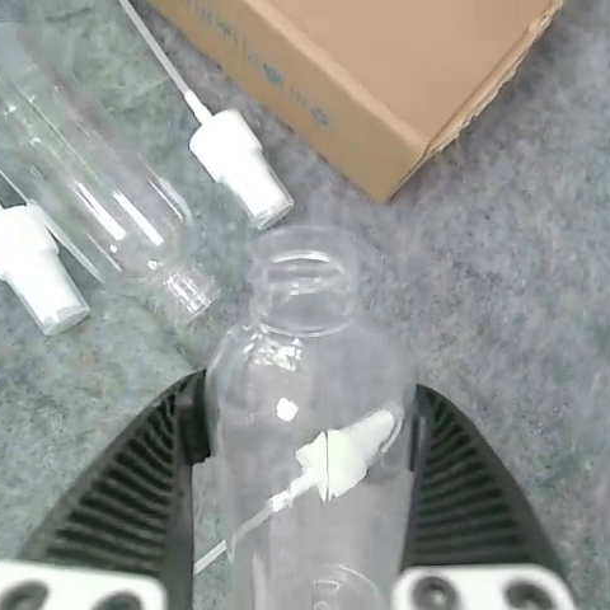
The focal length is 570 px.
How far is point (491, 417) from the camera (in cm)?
22.4
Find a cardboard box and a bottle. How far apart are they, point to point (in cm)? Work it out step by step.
Cardboard box: pixel (378, 81), depth: about 23.6 cm
Bottle: pixel (123, 221), depth: about 21.9 cm
Gap in the image plane: about 11.5 cm
Depth gap = 23.6 - 21.9 = 1.7 cm
Straight-line distance = sqrt(gap in the image plane^2 + depth gap^2) = sqrt(11.5^2 + 1.7^2) = 11.6 cm
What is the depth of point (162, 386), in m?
0.21
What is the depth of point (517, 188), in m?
0.24
